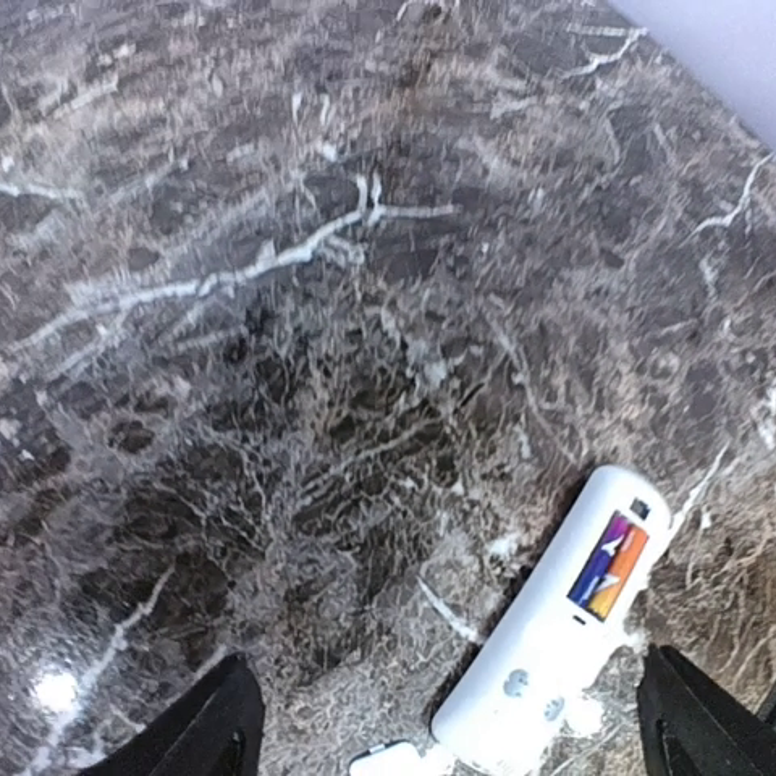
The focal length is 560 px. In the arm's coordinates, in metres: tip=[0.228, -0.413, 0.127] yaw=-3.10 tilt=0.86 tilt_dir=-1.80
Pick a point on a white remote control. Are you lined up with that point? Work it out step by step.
White remote control: pixel (547, 650)
Going straight down, the gripper lands at: (362, 646)
Gap right in the picture ≈ 0.068 m
Gap up in the picture ≈ -0.003 m
Picture right, in the arm's axes = (cos(yaw), sin(yaw)) = (cos(-3.10), sin(-3.10)) = (-0.999, -0.042)
Picture up, in the arm's axes = (-sin(yaw), cos(yaw)) = (0.042, -0.999)
Move = gap right × picture right + gap up × picture up = 0.068 × (-0.999, -0.042) + (-0.003) × (0.042, -0.999) = (-0.068, 0.000) m
Goal = tip + move = (0.228, -0.413) + (-0.068, 0.000) = (0.160, -0.413) m
Length of the move = √((-0.068)² + 0.000²) = 0.068 m
Lined up (within 0.02 m)? 0.068 ≥ 0.02, so no
